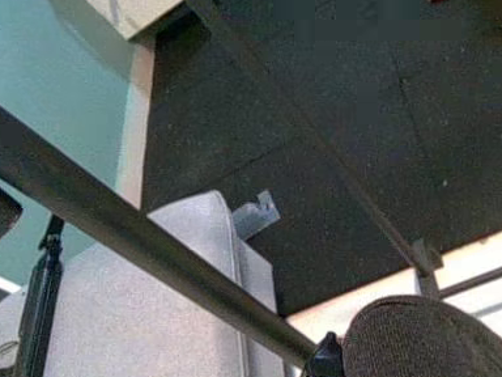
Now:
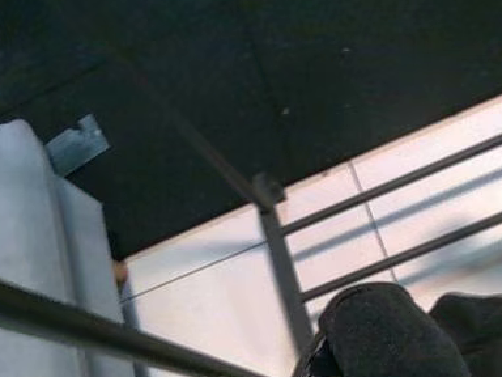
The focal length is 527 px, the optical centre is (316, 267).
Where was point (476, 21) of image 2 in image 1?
out of view
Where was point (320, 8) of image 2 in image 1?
[482, 87]
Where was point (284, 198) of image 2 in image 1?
[441, 265]
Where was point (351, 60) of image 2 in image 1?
out of view
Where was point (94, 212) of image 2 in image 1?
[266, 272]
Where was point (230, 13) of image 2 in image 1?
[395, 98]
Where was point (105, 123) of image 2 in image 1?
[278, 198]
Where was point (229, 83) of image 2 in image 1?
[391, 159]
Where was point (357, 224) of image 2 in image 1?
out of view
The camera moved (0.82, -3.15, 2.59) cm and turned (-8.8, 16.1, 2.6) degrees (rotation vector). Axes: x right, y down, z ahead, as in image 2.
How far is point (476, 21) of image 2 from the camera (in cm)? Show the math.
Match in image 1: out of view, so can't triangulate
Estimated depth ≈ 84.6 cm
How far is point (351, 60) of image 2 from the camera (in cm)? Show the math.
Match in image 1: out of view, so can't triangulate
Estimated depth ≈ 89.5 cm
